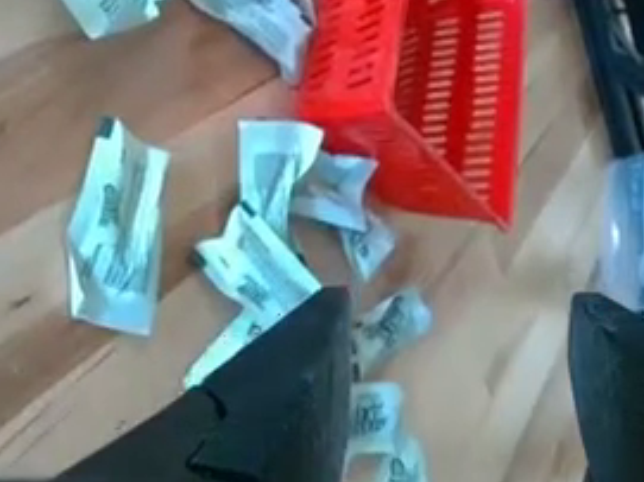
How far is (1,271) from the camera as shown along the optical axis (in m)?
0.216

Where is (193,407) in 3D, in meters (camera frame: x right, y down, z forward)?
(-0.011, 0.015, 0.073)

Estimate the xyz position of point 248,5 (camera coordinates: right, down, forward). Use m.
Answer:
(-0.028, -0.092, 0.299)

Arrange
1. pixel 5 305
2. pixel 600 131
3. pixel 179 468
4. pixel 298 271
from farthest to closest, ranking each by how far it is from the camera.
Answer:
pixel 600 131 → pixel 298 271 → pixel 5 305 → pixel 179 468

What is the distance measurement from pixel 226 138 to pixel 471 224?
20.0 cm

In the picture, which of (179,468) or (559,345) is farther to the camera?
(559,345)

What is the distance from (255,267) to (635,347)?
0.674ft

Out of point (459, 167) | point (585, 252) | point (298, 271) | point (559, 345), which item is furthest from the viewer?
point (585, 252)

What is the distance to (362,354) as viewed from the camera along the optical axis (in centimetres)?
34.0

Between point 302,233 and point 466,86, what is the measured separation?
13.7cm

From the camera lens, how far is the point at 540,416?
49.7cm

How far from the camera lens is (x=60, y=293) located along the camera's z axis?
0.230 m

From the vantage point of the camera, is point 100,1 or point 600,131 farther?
point 600,131

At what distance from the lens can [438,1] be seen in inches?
16.31

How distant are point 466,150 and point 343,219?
93 millimetres

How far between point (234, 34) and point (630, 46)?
1.662 feet

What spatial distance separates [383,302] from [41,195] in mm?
175

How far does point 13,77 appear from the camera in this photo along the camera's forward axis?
0.734 feet

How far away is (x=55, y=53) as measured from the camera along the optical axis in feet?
0.770

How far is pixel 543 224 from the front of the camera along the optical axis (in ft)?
1.764

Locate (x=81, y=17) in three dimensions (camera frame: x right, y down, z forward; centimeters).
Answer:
(-7.0, -6.6, 23.1)

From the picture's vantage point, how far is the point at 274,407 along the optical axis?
7.3 cm

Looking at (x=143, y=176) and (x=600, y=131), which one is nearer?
(x=143, y=176)
